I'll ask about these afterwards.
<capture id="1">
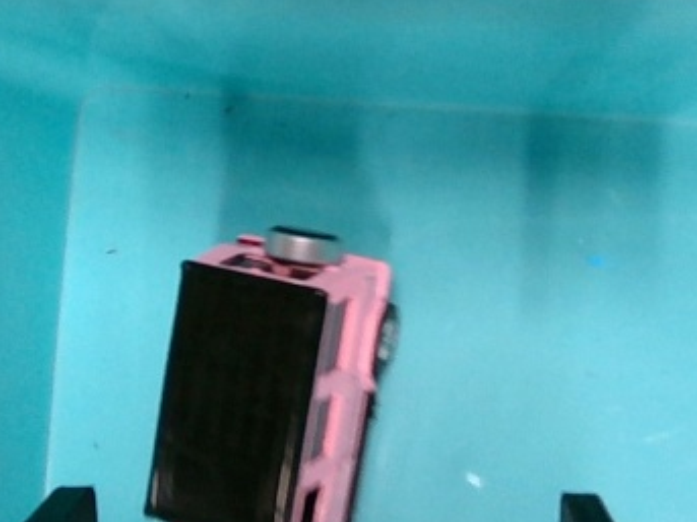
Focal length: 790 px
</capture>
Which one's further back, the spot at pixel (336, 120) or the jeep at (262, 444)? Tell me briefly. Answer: The spot at pixel (336, 120) is further away.
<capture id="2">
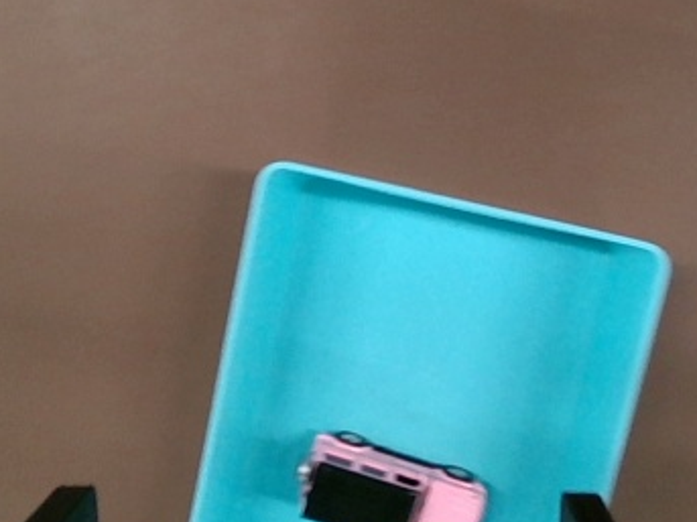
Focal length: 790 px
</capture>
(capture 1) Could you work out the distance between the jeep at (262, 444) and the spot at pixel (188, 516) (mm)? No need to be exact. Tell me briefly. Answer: roughly 30 mm
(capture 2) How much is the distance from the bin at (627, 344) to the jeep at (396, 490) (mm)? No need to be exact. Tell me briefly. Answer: Best guess: 176 mm.
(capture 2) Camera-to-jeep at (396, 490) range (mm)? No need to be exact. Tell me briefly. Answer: About 522 mm from the camera.
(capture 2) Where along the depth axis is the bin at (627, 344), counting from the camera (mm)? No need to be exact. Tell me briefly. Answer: Looks like 470 mm.
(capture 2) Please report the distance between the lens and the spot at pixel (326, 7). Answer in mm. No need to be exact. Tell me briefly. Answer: 539 mm.
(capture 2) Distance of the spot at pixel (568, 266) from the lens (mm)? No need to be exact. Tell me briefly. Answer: About 535 mm from the camera.
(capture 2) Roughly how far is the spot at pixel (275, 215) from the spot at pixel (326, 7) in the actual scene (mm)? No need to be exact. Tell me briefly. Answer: roughly 156 mm
